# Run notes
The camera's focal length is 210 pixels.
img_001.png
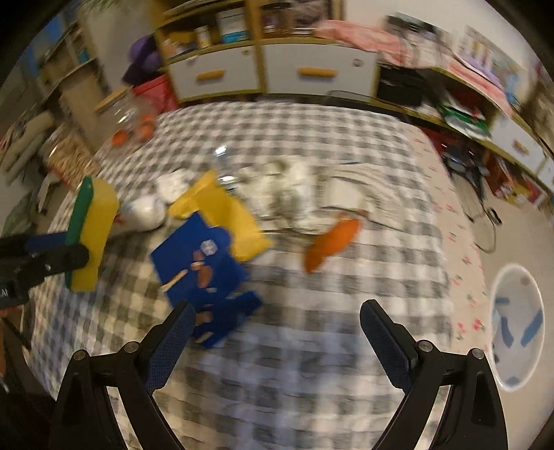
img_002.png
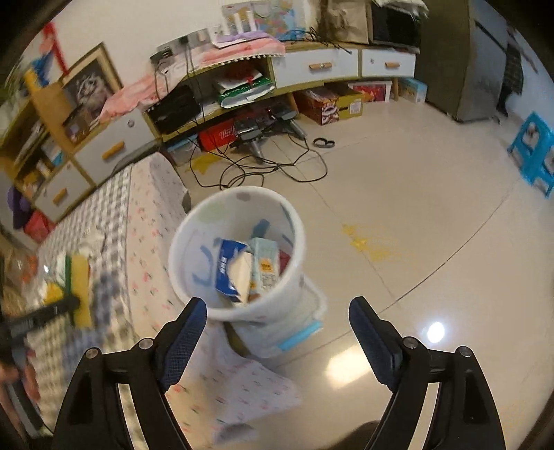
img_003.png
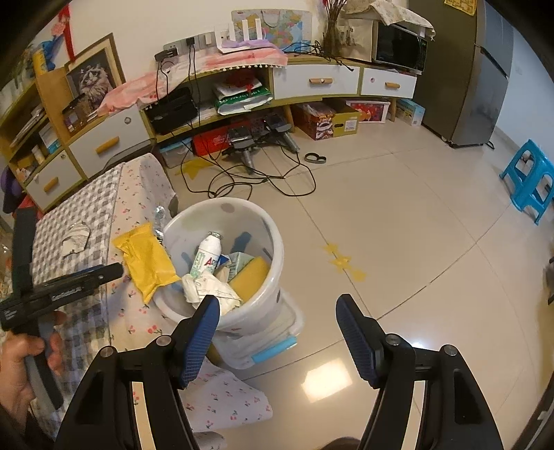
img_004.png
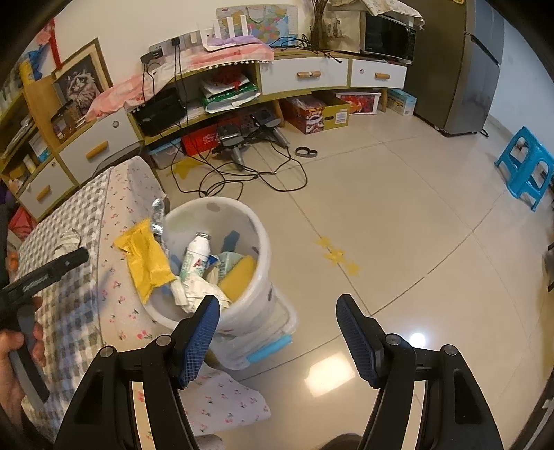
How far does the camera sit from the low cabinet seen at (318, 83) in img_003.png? About 0.767m
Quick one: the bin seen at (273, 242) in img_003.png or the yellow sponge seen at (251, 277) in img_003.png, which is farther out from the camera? The yellow sponge
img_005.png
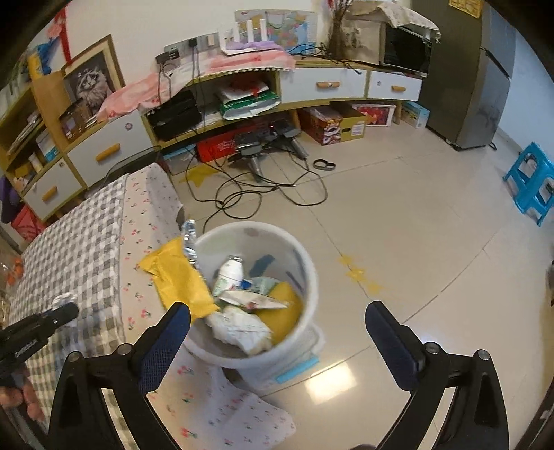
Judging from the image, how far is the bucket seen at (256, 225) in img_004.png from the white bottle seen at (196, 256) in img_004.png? About 0.125m
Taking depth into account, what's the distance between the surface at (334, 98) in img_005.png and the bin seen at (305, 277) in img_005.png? About 0.951m
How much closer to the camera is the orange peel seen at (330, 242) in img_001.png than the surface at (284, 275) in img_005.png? 0.195m
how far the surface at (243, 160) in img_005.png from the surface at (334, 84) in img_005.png About 0.558m
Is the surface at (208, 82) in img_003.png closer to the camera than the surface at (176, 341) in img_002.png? Nope
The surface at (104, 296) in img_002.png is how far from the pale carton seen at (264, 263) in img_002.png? About 0.272m
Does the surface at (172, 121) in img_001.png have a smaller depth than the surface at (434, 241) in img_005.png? Yep
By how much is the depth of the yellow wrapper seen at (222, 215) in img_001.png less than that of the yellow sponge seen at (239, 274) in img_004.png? 0.123m
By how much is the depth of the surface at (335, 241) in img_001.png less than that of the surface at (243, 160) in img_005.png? 0.727m
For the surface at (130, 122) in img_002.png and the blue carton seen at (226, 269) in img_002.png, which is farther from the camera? The surface at (130, 122) in img_002.png
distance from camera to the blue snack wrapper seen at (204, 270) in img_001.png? About 0.163m
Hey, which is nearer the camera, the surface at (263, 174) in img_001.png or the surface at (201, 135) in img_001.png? The surface at (263, 174) in img_001.png
